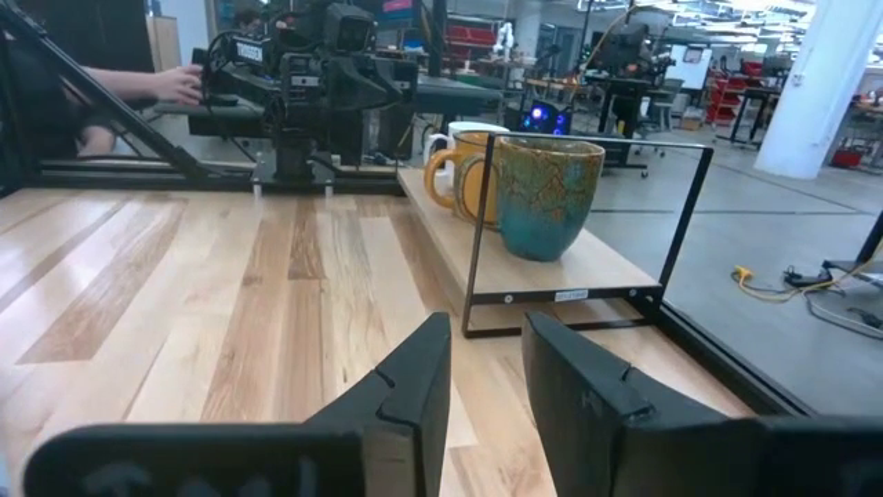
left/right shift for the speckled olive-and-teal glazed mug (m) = 0.083 to the right
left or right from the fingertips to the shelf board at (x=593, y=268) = right
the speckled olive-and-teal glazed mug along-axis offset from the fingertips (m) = 0.310
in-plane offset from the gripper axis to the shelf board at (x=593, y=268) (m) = 0.144 to the right; 0.123 down
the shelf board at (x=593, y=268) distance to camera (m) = 0.459
